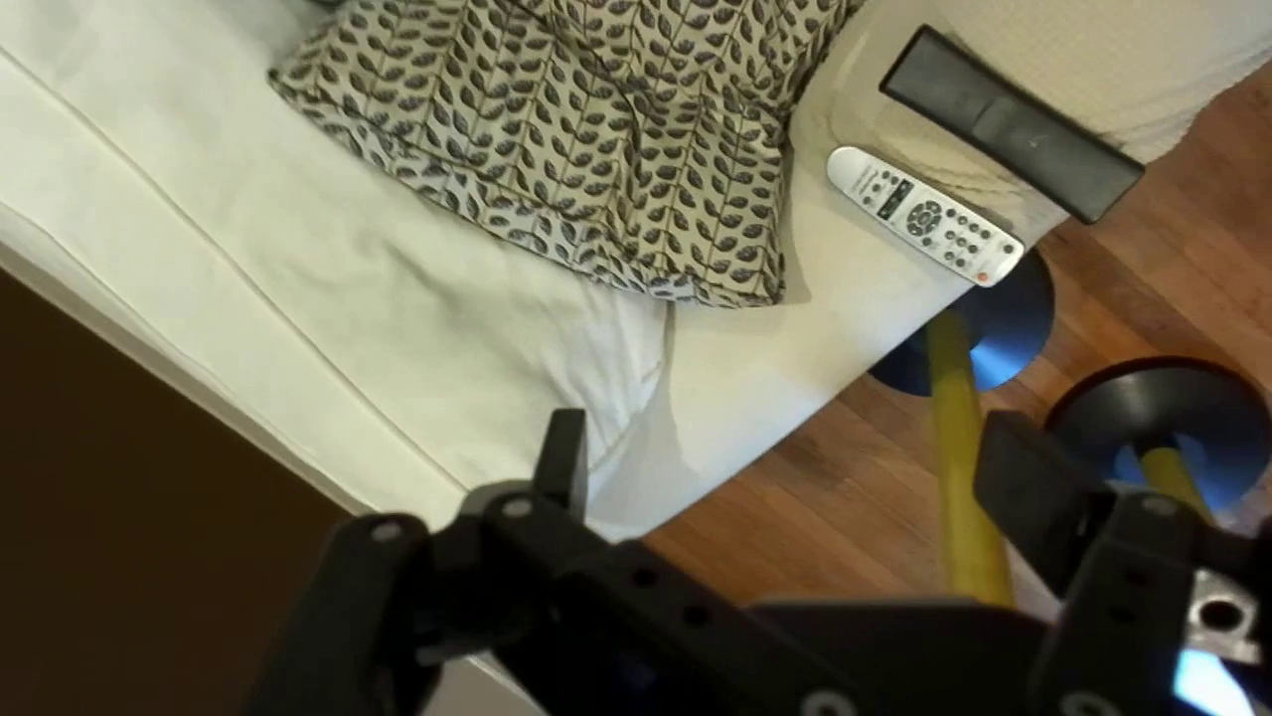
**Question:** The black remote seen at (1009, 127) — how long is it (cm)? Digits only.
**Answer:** 18.7

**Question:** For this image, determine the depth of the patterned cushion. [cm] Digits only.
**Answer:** 64.1

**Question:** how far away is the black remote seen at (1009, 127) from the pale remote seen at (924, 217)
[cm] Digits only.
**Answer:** 8.4

